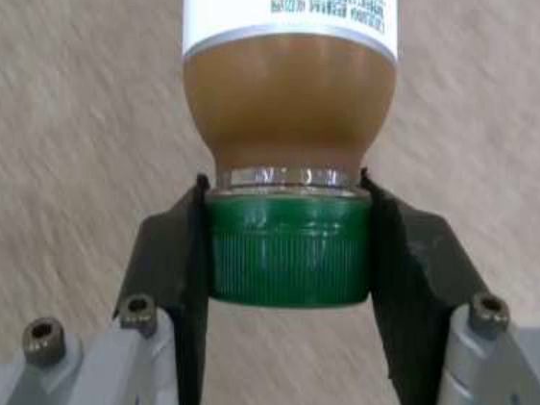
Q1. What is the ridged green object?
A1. Cap

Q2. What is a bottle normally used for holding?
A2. Liquid

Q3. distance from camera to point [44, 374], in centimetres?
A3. 8.1

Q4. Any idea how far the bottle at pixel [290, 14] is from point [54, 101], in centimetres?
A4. 13.9

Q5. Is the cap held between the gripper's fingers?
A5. Yes, it is.

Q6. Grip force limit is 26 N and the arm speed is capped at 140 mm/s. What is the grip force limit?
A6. The grip force limit is 26 N.

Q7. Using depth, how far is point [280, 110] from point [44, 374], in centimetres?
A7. 6.4

